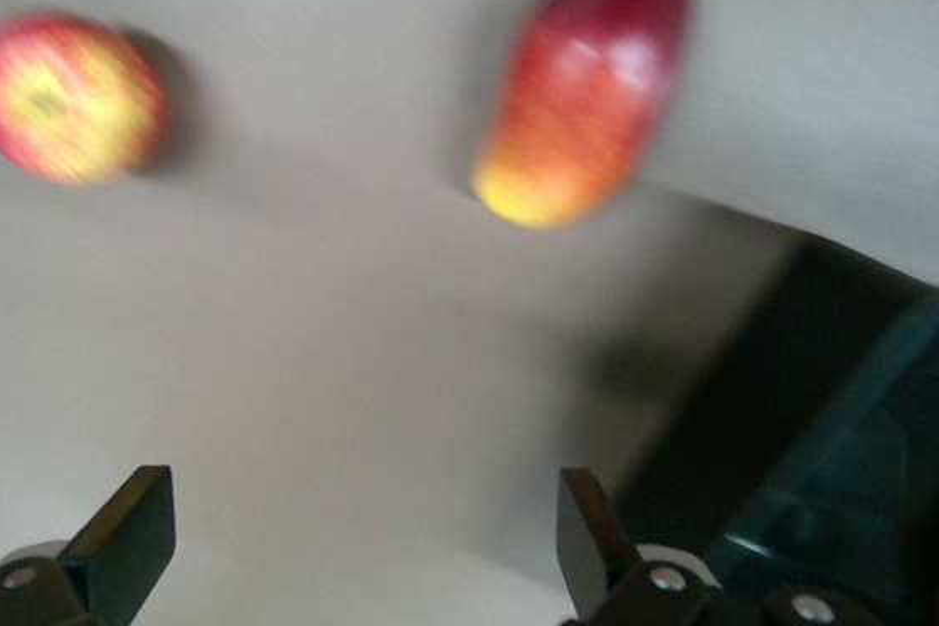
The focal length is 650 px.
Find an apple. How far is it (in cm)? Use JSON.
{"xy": [69, 101], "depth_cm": 27.3}
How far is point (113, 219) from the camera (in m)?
0.356
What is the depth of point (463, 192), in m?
0.328
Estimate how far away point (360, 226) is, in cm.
34.1
